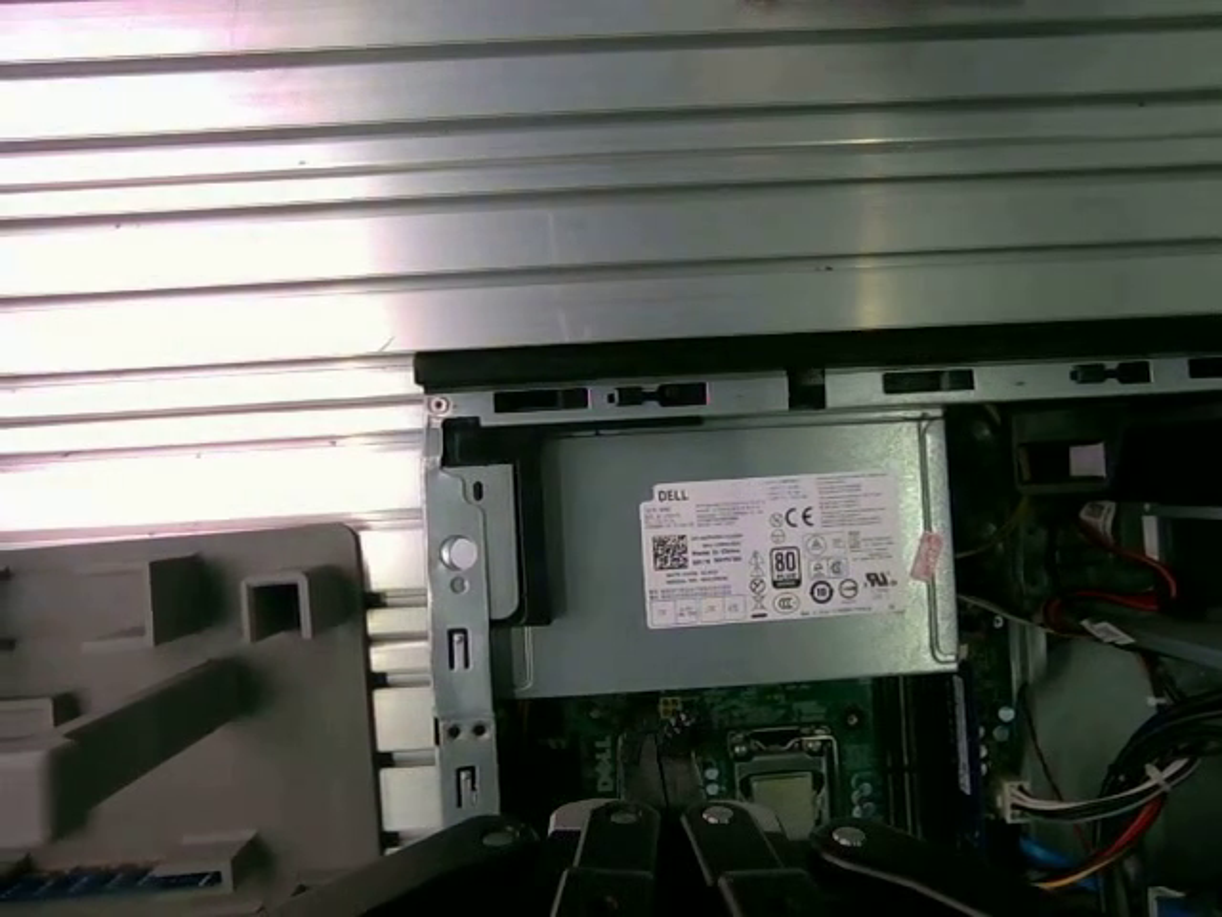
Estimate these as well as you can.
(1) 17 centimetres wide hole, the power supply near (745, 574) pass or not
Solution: Yes.
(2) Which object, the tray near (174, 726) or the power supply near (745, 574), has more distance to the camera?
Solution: The tray.
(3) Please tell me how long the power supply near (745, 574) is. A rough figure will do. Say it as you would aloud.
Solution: Twelve centimetres.
